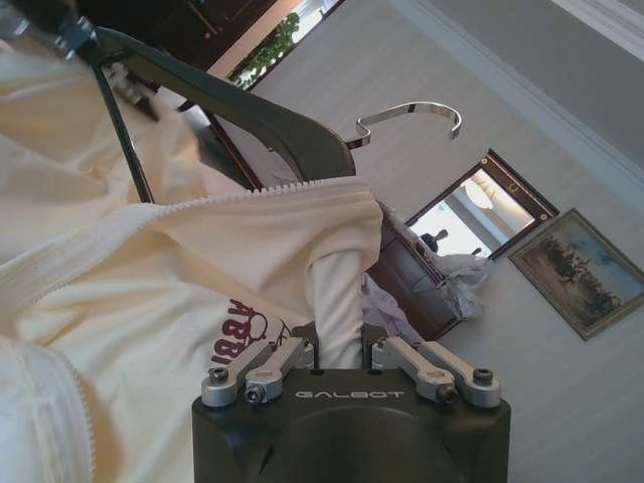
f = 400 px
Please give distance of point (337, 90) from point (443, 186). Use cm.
approximately 150.7 centimetres

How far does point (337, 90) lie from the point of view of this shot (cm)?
approximately 401.0 centimetres

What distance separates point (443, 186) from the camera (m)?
approximately 3.432 metres

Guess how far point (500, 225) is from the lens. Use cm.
approximately 317.2 centimetres

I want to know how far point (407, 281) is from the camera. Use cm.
approximately 290.9 centimetres

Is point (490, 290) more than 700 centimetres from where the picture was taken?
no

